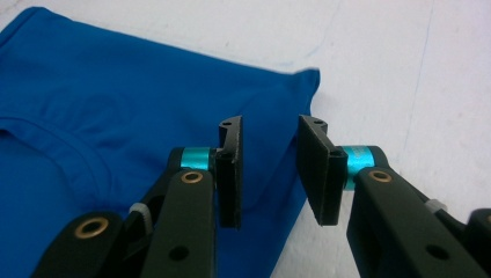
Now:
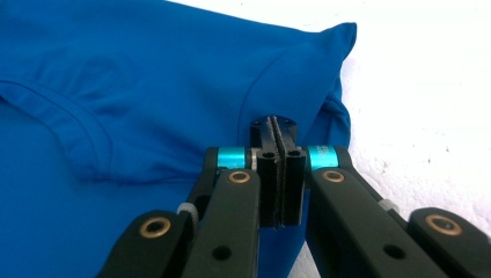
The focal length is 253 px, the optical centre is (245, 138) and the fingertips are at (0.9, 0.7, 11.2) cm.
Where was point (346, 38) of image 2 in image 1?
[311, 82]
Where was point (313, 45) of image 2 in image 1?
[284, 87]
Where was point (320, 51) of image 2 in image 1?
[289, 92]
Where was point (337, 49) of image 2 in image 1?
[303, 90]
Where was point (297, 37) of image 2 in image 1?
[272, 79]
